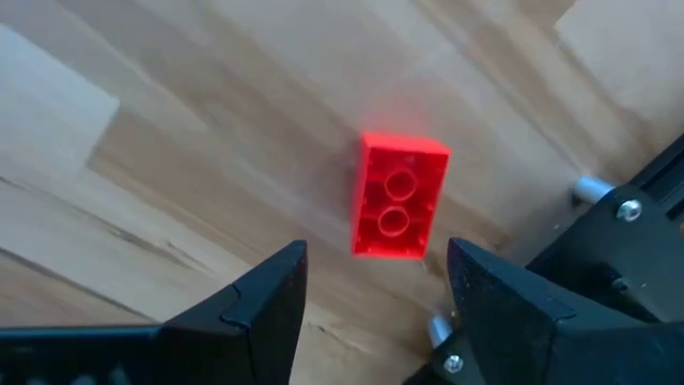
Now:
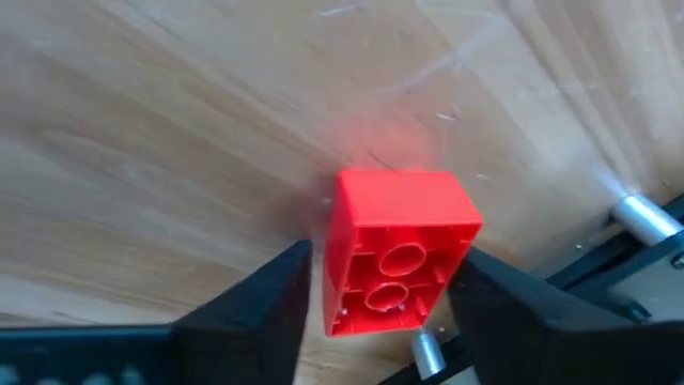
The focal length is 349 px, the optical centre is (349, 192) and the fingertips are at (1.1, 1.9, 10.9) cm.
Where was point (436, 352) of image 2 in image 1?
[447, 325]
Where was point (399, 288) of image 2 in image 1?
[401, 214]
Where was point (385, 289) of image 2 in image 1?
[391, 213]
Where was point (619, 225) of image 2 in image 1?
[584, 204]
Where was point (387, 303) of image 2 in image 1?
[394, 229]
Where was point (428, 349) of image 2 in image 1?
[439, 328]
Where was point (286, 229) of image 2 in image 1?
[326, 185]
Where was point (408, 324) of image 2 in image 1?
[413, 253]
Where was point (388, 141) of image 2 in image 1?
[392, 117]
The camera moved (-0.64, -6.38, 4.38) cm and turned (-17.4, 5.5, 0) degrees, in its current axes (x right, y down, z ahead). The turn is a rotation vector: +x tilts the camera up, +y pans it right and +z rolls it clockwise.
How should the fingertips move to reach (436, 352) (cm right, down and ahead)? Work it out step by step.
Same point in image 1: (447, 325)
Lens distortion: small
Corrected for the turn = (447, 325) rotated by (17.4, -5.5, 0) degrees = (407, 212)
Disparity in y = 212 - 352 = -140 px
Pixels from centre = 212 - 192 = 20 px
Depth = (focal length · move down - pixels from centre · move ahead) / disparity = (349 · (-6.38) - 20 · 4.38) / (-140) = (-2226.62 - 87.6) / (-140) = -2314.22 / (-140) = 16.5 cm
Right of the camera = (x - centre x) · depth / focal length = (436 - 349) · 16.5 / 349 = 4.1 cm
Down from the camera = (y - centre y) · depth / focal length = (352 - 192) · 16.5 / 349 = 7.6 cm
Offset = (right, down, depth) - fingertips = (4.1, 7.6, 16.5) - (1.1, 1.9, 10.9) = (3.0, 5.7, 5.6) cm
Between the fingers? no
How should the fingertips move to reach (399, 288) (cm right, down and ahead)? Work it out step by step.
Same point in image 1: (401, 214)
Lens distortion: small
Corrected for the turn = (401, 214) rotated by (17.4, -5.5, 0) degrees = (368, 107)
Disparity in y = 107 - 288 = -181 px
Pixels from centre = 107 - 192 = -85 px
Depth = (focal length · move down - pixels from centre · move ahead) / disparity = (349 · (-6.38) - (-85) · 4.38) / (-181) = (-2226.62 - (-372.3)) / (-181) = -1854.32 / (-181) = 10.2 cm
Right of the camera = (x - centre x) · depth / focal length = (399 - 349) · 10.2 / 349 = 1.5 cm
Down from the camera = (y - centre y) · depth / focal length = (288 - 192) · 10.2 / 349 = 2.8 cm
Offset = (right, down, depth) - fingertips = (1.5, 2.8, 10.2) - (1.1, 1.9, 10.9) = (0.4, 0.9, -0.7) cm
Between the fingers? yes
